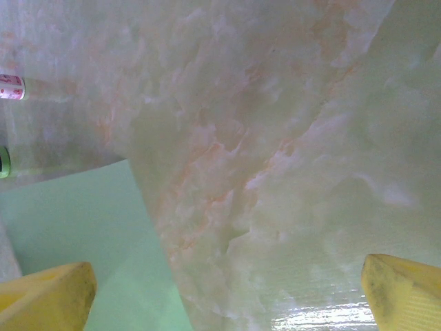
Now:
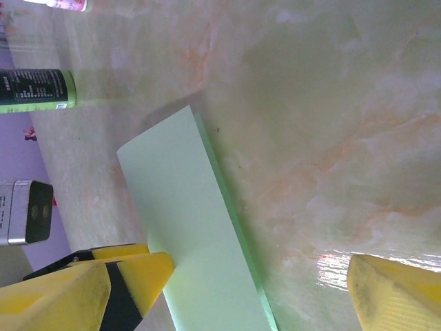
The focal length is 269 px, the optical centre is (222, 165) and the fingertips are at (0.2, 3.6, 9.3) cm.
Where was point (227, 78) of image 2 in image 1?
[122, 137]
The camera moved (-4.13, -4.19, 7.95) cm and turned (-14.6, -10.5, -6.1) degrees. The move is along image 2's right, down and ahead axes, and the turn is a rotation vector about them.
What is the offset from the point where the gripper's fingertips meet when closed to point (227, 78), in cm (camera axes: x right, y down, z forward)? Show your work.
In image 1: (122, 137)
Lens distortion: small
With the camera's turn undone = (122, 137) rotated by (14.6, 10.5, 6.1) degrees = (178, 59)
Disparity in x = 178 - 227 = -49 px
Pixels from centre = 178 - 222 = -44 px
Depth = (focal length × move right - pixels from centre × move ahead) / disparity = (269 × (-4.13) - (-44) × 7.95) / (-49) = (-1110.97 - (-349.8)) / (-49) = -761.17 / (-49) = 15.5 cm
Right of the camera = (x - centre x) × depth / focal length = (227 - 222) × 15.5 / 269 = 0.3 cm
Down from the camera = (y - centre y) × depth / focal length = (78 - 165) × 15.5 / 269 = -5.0 cm
From the fingertips = (right, down, depth) - fingertips = (0.3, -5.0, 15.5) - (0.2, 3.6, 9.3) = (0.1, -8.6, 6.2) cm
Is that point where the fingertips would close? no
